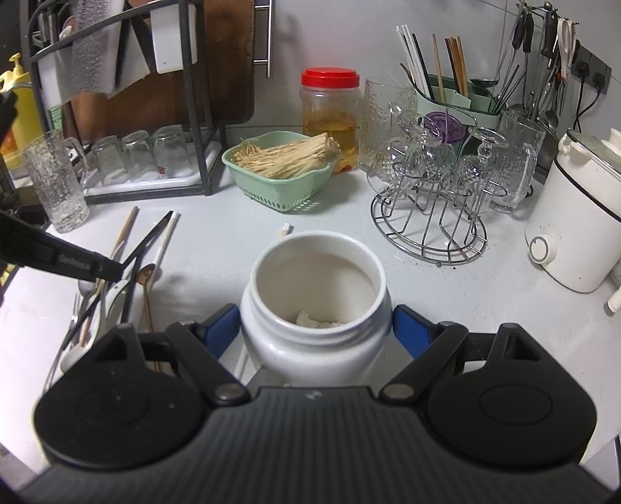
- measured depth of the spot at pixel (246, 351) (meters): 0.232
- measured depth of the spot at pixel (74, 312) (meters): 0.238
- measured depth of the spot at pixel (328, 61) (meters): 0.433
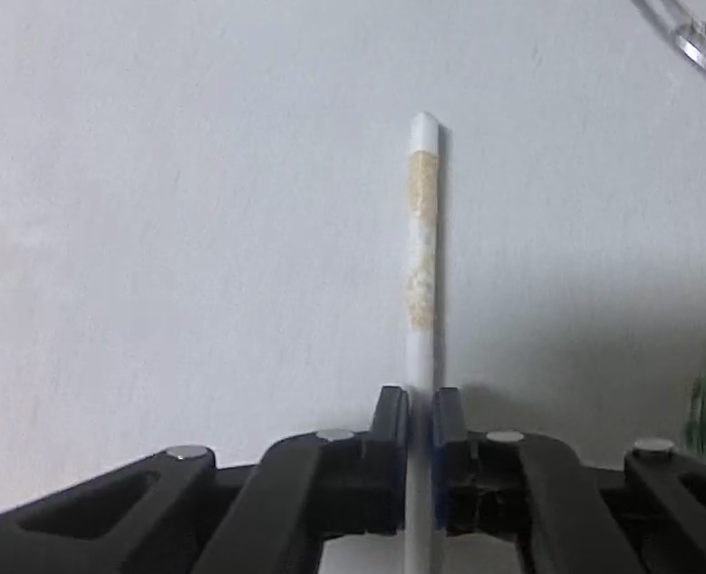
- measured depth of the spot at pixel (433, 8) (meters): 0.248
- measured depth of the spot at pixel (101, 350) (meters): 0.188
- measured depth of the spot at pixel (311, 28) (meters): 0.239
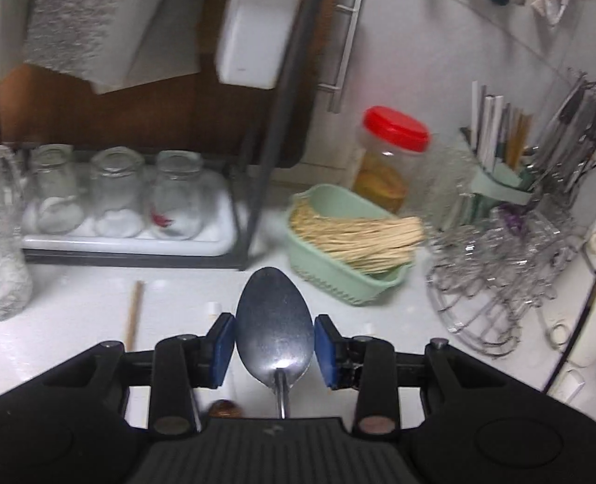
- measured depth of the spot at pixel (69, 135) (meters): 0.301
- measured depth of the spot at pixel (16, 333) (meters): 0.228
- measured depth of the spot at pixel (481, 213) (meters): 0.480
